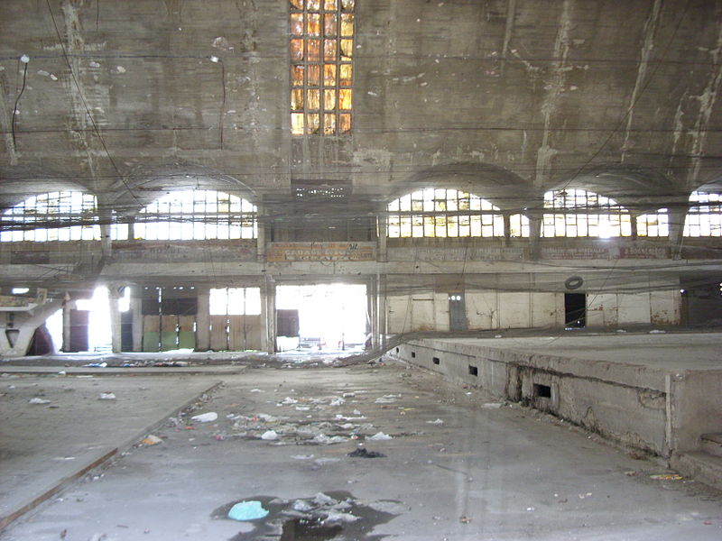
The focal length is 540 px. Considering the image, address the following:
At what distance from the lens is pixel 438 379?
12.1 metres

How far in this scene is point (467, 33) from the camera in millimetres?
16547

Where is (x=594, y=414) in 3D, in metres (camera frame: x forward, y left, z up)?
(5.55, -2.38, -1.47)

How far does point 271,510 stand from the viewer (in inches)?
142

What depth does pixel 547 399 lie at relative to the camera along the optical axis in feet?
22.1

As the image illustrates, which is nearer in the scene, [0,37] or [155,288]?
[0,37]

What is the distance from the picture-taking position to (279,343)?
22781 millimetres

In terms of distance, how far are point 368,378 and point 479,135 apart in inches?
387

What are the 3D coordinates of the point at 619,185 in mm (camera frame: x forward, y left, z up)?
(21438, -10189, 3361)

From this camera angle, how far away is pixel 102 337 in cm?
2289

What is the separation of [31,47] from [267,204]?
8.33 meters

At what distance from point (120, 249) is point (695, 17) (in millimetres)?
21304

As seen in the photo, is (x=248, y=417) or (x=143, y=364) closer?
(x=248, y=417)

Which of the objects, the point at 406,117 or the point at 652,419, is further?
the point at 406,117

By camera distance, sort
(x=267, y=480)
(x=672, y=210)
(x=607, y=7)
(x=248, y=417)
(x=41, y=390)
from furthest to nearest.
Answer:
(x=672, y=210)
(x=607, y=7)
(x=41, y=390)
(x=248, y=417)
(x=267, y=480)

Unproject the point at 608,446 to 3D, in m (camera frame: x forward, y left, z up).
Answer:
(5.08, -2.31, -1.65)

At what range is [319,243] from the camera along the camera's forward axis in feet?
68.8

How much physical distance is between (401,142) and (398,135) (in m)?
0.30

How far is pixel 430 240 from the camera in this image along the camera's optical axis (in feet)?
74.5

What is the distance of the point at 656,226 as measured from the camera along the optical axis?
22766mm

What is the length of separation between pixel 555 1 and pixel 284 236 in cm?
1268

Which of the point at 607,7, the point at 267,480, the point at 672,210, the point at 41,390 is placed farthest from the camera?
the point at 672,210

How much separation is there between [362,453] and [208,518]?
73.3 inches
